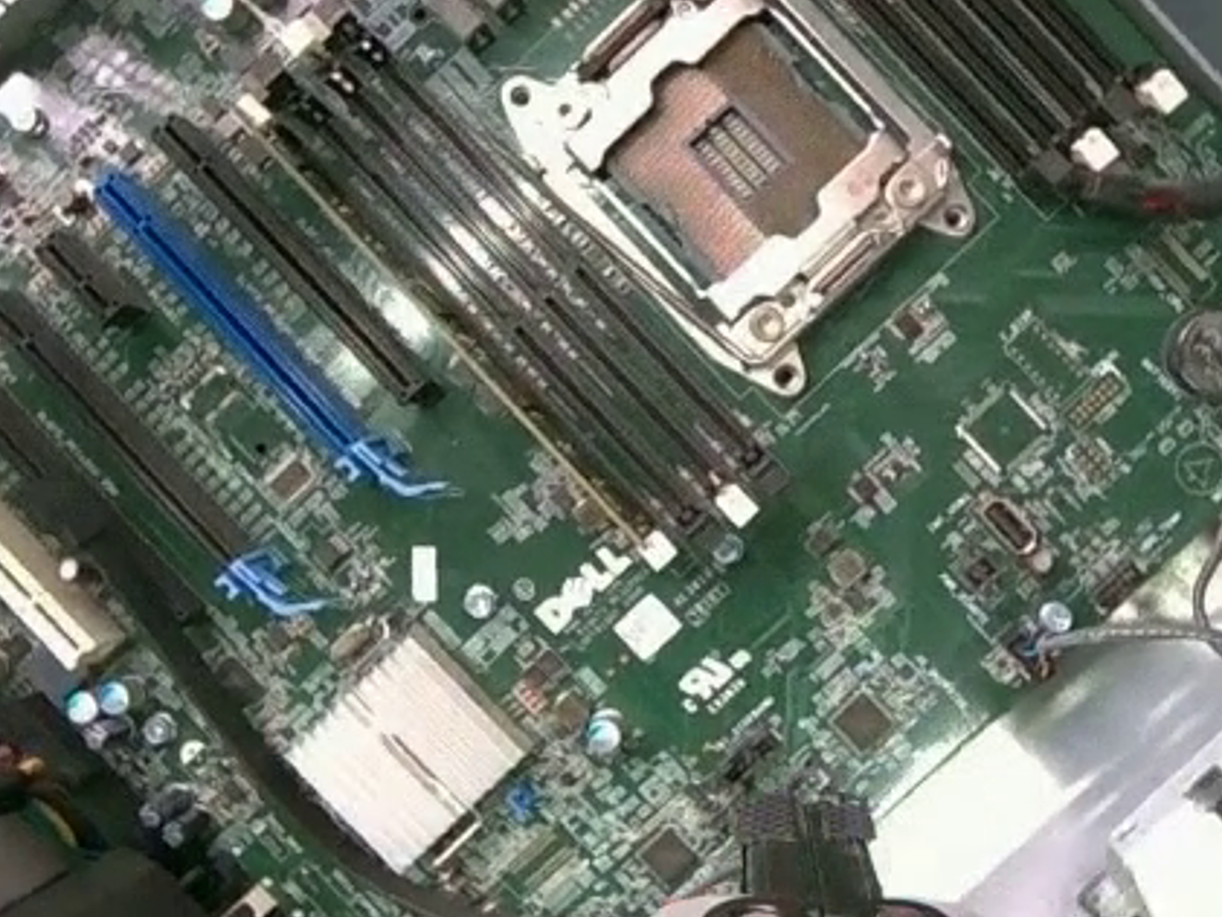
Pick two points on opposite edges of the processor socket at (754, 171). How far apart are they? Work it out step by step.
Real size ≈ 8.6 cm
Edges: (614, 24), (858, 281)
Apparent size = √((858 − 614)² + (281 − 24)²) = 354 px
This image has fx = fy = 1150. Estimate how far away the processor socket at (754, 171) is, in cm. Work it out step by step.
Depth = focal length × real size / apparent size = 1150 × 8.6 / 354 = 27.9 cm
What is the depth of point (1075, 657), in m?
0.296
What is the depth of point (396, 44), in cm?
28.1
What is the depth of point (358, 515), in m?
0.286
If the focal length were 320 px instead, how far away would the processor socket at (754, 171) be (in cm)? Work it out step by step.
Depth = focal length × real size / apparent size = 320 × 8.6 / 354 = 7.8 cm
